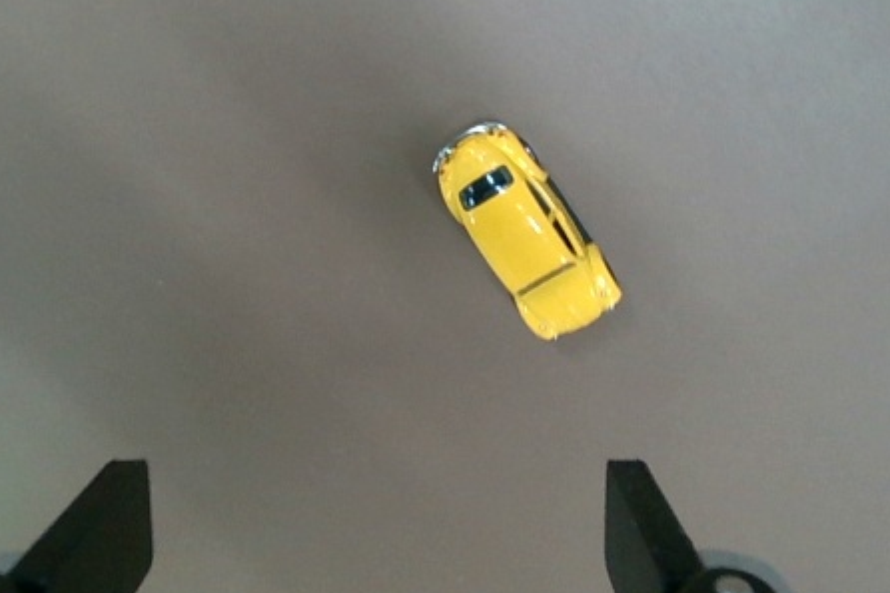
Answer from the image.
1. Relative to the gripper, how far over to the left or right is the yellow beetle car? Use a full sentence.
With respect to the gripper tips, the lateral displacement of the yellow beetle car is 51mm to the right.
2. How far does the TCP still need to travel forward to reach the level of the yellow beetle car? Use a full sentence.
Depth-wise, along the approach, the yellow beetle car lies in front of the fingers by 179mm.
